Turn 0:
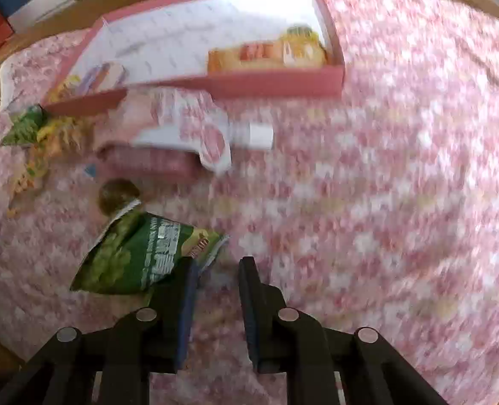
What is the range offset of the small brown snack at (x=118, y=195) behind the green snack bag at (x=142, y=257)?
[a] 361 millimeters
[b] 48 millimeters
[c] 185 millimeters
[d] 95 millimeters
b
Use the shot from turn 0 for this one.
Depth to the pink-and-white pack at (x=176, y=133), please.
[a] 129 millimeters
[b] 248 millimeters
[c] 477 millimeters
a
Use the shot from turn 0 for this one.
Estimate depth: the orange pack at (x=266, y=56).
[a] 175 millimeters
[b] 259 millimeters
a
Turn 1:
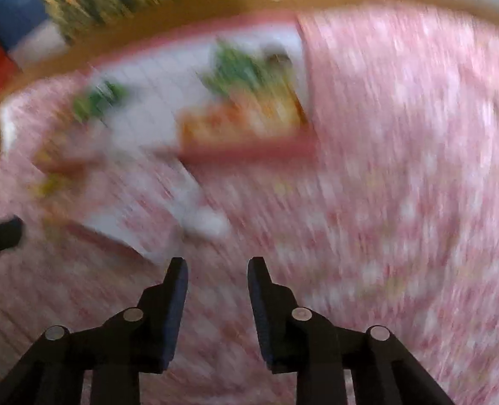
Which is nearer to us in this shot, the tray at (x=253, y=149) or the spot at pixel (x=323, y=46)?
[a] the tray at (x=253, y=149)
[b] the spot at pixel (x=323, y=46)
a
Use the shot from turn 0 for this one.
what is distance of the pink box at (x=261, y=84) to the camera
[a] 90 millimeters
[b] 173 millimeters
b
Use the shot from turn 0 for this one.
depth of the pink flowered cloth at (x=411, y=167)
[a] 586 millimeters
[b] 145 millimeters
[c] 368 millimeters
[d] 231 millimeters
b
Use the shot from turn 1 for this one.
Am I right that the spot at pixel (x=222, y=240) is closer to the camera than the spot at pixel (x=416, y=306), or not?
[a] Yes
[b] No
b
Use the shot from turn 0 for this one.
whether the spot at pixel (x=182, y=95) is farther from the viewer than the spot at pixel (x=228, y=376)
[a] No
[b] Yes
b
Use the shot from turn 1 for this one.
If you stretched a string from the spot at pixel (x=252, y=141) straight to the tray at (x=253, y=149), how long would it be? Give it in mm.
7 millimeters.
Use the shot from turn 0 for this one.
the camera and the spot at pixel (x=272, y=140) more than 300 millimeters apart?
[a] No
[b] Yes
a
